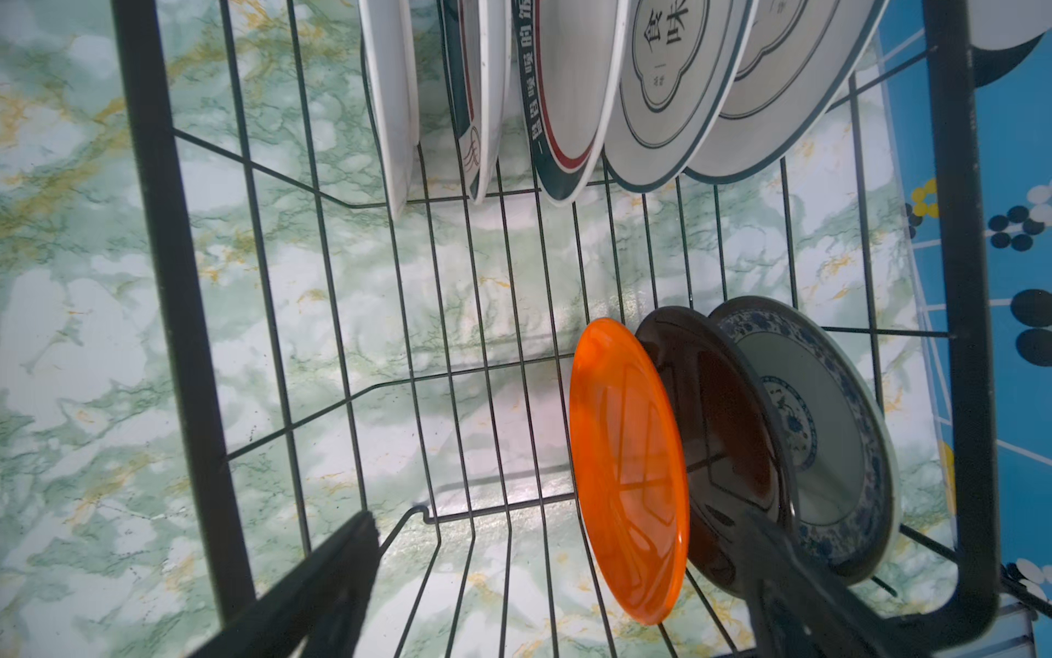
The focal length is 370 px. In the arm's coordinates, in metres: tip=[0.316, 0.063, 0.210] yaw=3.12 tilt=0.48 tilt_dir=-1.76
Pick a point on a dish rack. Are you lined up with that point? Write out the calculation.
Dish rack: at (948, 627)
Where the gripper would land: (527, 394)
Offset right in the picture ≈ 0.167 m
Offset up in the picture ≈ -0.064 m
Picture right, in the arm's axes = (cos(yaw), sin(yaw)) = (cos(3.12), sin(3.12)) = (-1.000, 0.022)
Picture up, in the arm's axes = (-sin(yaw), cos(yaw)) = (-0.022, -1.000)
Move = offset right * picture right + offset up * picture up = 0.167 * (-1.000, 0.022) + (-0.064) * (-0.022, -1.000) = (-0.166, 0.068) m
Goal = tip + move = (0.316, 0.063) + (-0.166, 0.068) = (0.150, 0.131) m
Distance to move = sqrt((-0.166)^2 + 0.068^2) = 0.179 m
Lined up (within 0.02 m)? 0.179 >= 0.02, so no
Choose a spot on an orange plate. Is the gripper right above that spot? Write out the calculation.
Orange plate: at (615, 417)
Where the gripper would land: (527, 394)
Offset right in the picture ≈ 0.047 m
Offset up in the picture ≈ 0.003 m
Picture right, in the arm's axes = (cos(yaw), sin(yaw)) = (cos(3.12), sin(3.12)) = (-1.000, 0.022)
Picture up, in the arm's axes = (-sin(yaw), cos(yaw)) = (-0.022, -1.000)
Move = offset right * picture right + offset up * picture up = 0.047 * (-1.000, 0.022) + 0.003 * (-0.022, -1.000) = (-0.047, -0.002) m
Goal = tip + move = (0.316, 0.063) + (-0.047, -0.002) = (0.269, 0.061) m
Distance to move = sqrt((-0.047)^2 + (-0.002)^2) = 0.047 m
Lined up (within 0.02 m)? 0.047 >= 0.02, so no
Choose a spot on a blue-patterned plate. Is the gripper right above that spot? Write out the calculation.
Blue-patterned plate: at (819, 393)
Where the gripper would land: (527, 394)
Offset right in the picture ≈ 0.149 m
Offset up in the picture ≈ 0.018 m
Picture right, in the arm's axes = (cos(yaw), sin(yaw)) = (cos(3.12), sin(3.12)) = (-1.000, 0.022)
Picture up, in the arm's axes = (-sin(yaw), cos(yaw)) = (-0.022, -1.000)
Move = offset right * picture right + offset up * picture up = 0.149 * (-1.000, 0.022) + 0.018 * (-0.022, -1.000) = (-0.149, -0.015) m
Goal = tip + move = (0.316, 0.063) + (-0.149, -0.015) = (0.167, 0.048) m
Distance to move = sqrt((-0.149)^2 + (-0.015)^2) = 0.150 m
Lined up (within 0.02 m)? 0.150 >= 0.02, so no
